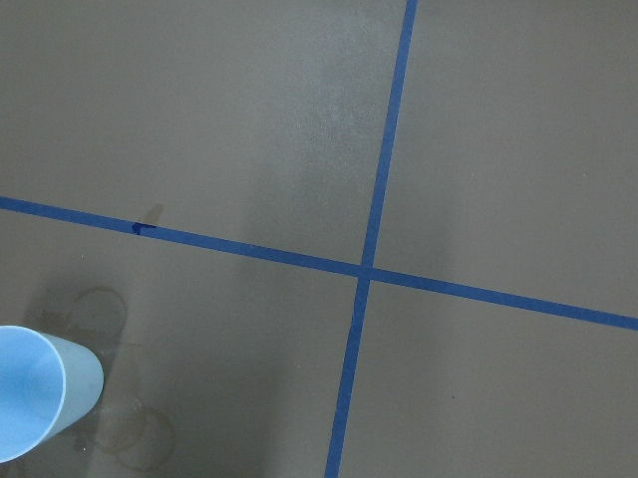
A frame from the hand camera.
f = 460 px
Question: How far away does the spot at column 569, row 297 sit from the point where this was shot?
Answer: approx. 14.8 inches

Question: Give me the depth of the spot at column 422, row 322.
Answer: approx. 14.4 inches

Question: Give me the depth of the spot at column 54, row 403.
Answer: approx. 13.3 inches

Question: Say how far the spot at column 422, row 322 is from the spot at column 54, row 403.
Answer: approx. 11.2 inches

Question: depth from camera for the spot at column 566, row 124
Answer: approx. 16.2 inches

Question: Less than 30 inches between the lens and the spot at column 10, row 197?
Answer: yes

